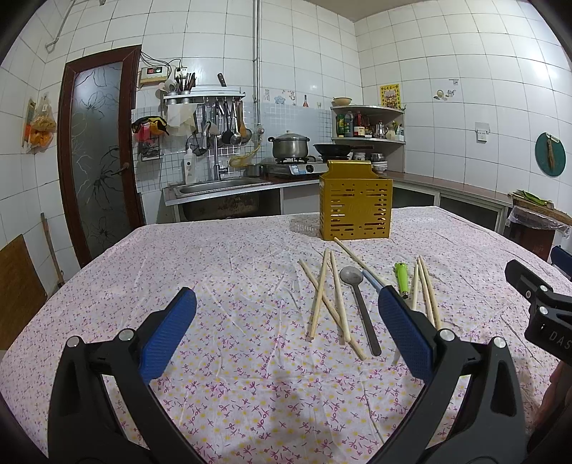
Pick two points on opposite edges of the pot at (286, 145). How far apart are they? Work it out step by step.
True span ≈ 23.2 cm
Opposite edges: (272, 146), (307, 144)
Span in the image = sqrt((307 - 272)^2 + (146 - 144)^2) = 35 px
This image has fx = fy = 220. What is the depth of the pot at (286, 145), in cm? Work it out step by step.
Distance from the camera = focal length * true span / span in the image = 220 * 23.2 / 35 = 145.8 cm
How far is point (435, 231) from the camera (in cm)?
46.1
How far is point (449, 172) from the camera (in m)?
1.54
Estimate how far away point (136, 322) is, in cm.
21.6
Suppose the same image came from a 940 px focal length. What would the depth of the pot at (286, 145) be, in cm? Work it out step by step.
Distance from the camera = focal length * true span / span in the image = 940 * 23.2 / 35 = 623.1 cm
